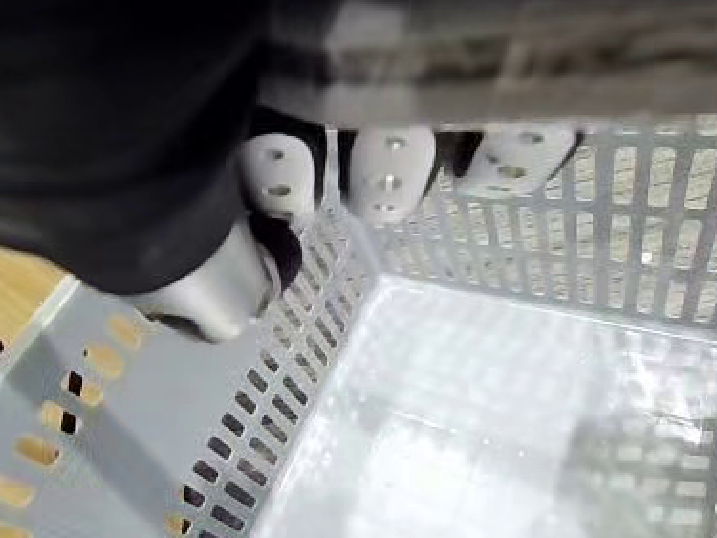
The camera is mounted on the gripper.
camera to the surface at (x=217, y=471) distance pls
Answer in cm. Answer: About 29.9 cm
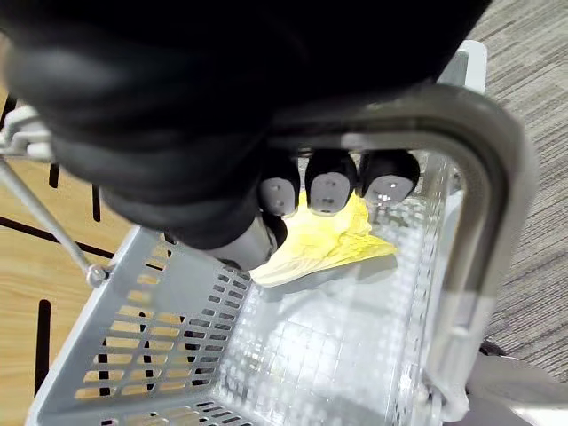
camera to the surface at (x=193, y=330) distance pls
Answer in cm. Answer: About 30.9 cm
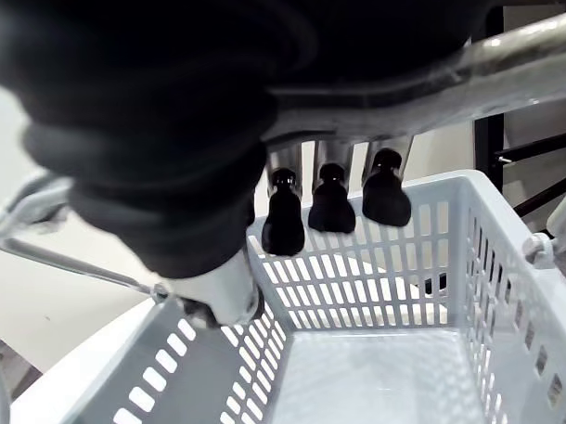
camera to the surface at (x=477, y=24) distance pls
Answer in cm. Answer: About 6.9 cm
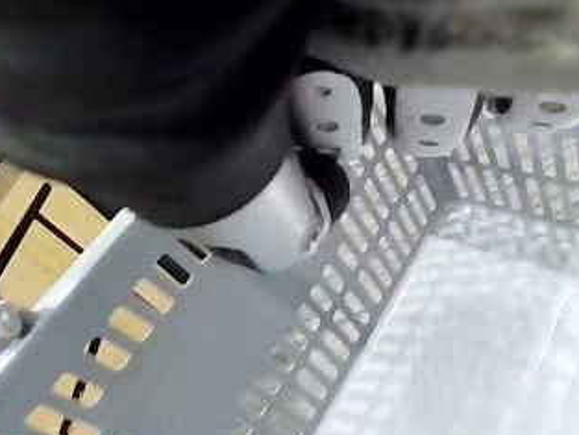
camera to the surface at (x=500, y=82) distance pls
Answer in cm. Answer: About 5.7 cm
